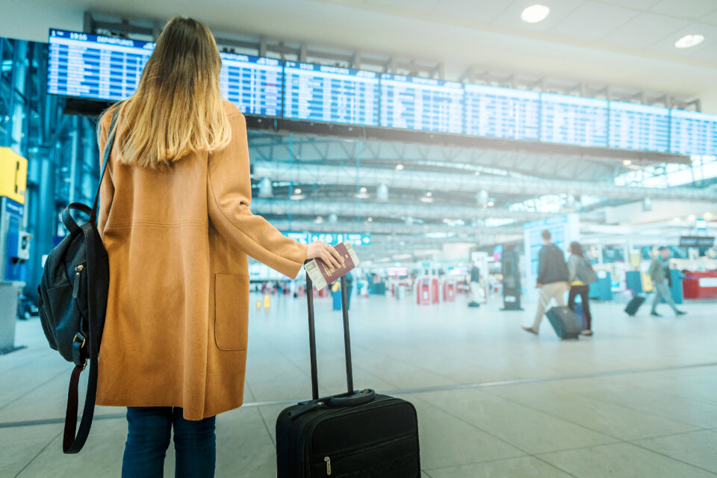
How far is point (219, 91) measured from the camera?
1.26 meters

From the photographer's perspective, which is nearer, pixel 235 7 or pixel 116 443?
pixel 116 443

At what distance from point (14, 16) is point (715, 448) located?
617cm

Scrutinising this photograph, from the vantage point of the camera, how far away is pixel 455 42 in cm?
466

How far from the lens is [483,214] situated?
2148cm

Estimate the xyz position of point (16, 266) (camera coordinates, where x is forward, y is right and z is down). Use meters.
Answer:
(5.38, -4.22, 0.34)

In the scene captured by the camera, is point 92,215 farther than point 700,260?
No

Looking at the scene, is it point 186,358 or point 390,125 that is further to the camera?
point 390,125

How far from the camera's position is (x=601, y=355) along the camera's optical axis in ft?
14.8

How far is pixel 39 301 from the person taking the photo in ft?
3.56

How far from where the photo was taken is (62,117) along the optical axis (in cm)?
1334

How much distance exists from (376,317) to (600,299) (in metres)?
10.2

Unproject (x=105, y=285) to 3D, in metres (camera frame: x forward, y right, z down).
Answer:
(1.09, -0.63, 0.12)

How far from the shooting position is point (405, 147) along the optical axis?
60.0 feet

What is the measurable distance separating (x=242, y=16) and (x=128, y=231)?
12.3 feet

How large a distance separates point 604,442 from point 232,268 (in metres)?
2.04

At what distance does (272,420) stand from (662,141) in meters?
5.90

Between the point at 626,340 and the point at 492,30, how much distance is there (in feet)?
13.7

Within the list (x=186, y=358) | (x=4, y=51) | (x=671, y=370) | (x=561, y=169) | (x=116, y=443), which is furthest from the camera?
(x=561, y=169)

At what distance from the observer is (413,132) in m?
4.86

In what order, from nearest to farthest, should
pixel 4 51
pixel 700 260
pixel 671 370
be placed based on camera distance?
pixel 671 370 → pixel 4 51 → pixel 700 260

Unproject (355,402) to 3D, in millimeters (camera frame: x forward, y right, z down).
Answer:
(1373, -8, 517)

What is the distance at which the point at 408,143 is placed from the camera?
17.0 ft
